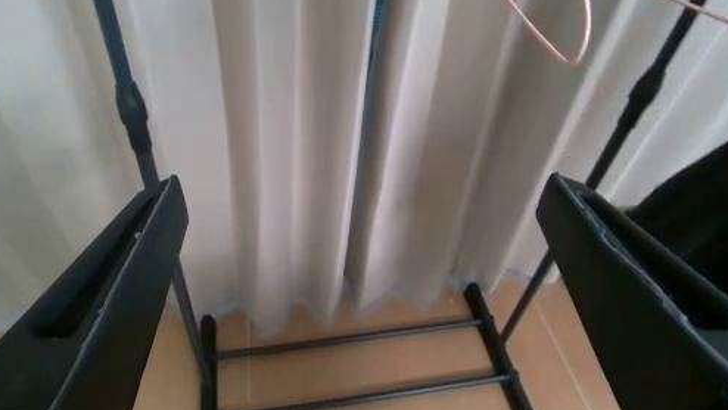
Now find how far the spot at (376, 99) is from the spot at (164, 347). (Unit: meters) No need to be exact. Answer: 0.88
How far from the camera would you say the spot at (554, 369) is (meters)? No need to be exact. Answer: 1.32
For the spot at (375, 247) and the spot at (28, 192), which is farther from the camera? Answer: spot at (375, 247)
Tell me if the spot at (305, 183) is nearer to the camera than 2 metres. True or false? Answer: True
